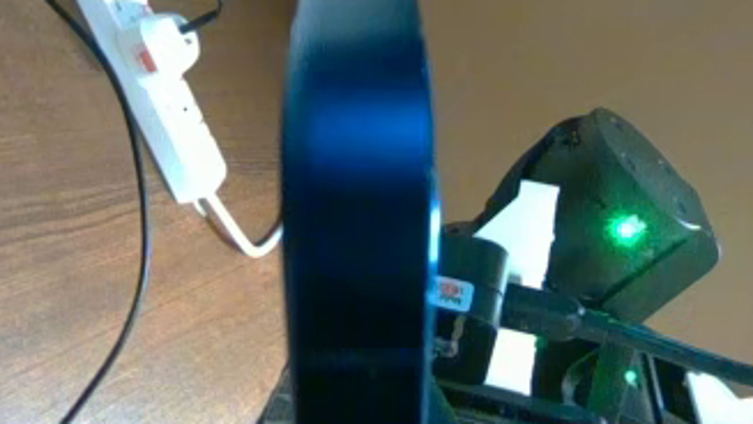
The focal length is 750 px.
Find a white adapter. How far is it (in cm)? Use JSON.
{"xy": [150, 51], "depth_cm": 56.5}
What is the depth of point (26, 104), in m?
0.502
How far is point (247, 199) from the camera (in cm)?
71.8
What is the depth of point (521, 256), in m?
0.196
